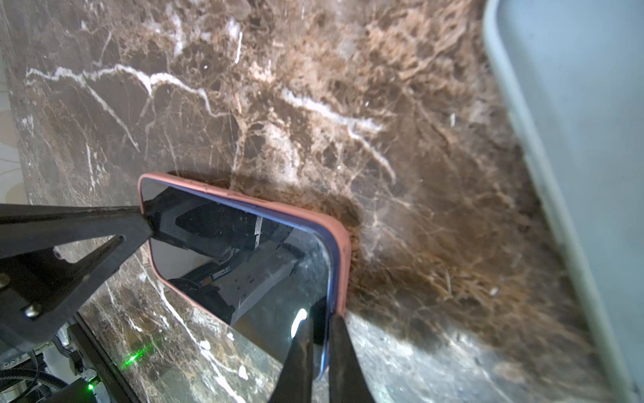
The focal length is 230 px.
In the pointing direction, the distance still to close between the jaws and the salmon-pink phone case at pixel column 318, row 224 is 1.4 cm.
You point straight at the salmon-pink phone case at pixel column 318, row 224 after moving 0.0 cm left and 3.9 cm up.
